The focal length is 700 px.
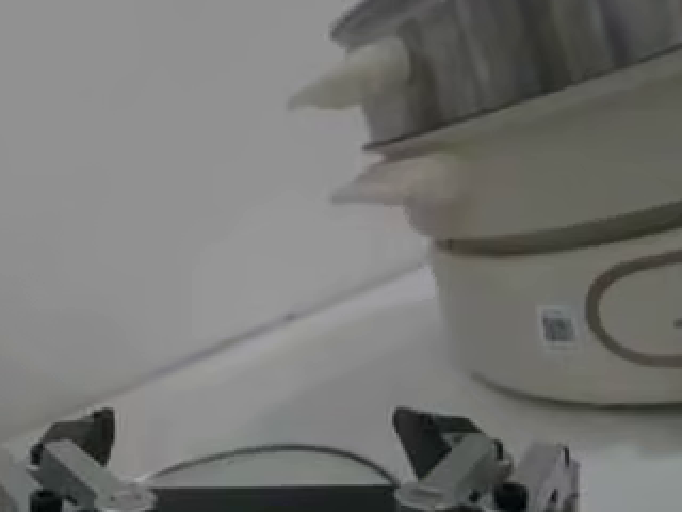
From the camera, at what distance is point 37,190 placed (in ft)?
2.220

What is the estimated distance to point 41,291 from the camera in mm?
689

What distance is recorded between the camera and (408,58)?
343 mm

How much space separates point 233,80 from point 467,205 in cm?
42.1

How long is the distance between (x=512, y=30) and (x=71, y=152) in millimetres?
508

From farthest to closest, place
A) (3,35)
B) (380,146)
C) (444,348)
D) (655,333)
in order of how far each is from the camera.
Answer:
(3,35) → (444,348) → (380,146) → (655,333)

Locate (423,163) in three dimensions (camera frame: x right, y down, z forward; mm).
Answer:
(38, -45, 351)

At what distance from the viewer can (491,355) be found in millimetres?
396

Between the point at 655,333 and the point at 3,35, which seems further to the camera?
the point at 3,35

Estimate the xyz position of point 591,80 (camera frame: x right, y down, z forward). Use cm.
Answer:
(9.5, -6.8, 29.2)

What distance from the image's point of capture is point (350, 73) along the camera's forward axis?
0.350 meters

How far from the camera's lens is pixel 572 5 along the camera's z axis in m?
0.293

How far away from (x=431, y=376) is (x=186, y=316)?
32.2 centimetres

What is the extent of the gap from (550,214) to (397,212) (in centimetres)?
42.7

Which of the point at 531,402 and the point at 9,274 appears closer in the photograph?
the point at 531,402

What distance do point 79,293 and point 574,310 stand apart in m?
0.519

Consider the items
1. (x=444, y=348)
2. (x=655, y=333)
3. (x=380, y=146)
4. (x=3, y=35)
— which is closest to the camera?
(x=655, y=333)

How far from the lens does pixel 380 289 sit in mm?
733

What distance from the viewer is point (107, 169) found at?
0.689 meters

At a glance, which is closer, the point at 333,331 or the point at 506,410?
the point at 506,410

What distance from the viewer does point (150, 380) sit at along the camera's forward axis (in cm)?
70.7

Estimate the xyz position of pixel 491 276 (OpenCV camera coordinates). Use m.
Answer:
(0.073, 0.010, 0.371)

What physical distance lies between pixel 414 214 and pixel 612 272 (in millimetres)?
109
